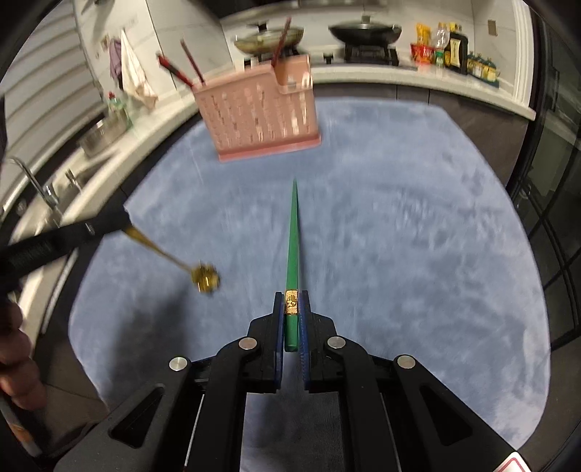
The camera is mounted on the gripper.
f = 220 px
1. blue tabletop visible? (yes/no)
Yes.
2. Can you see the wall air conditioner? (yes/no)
No.
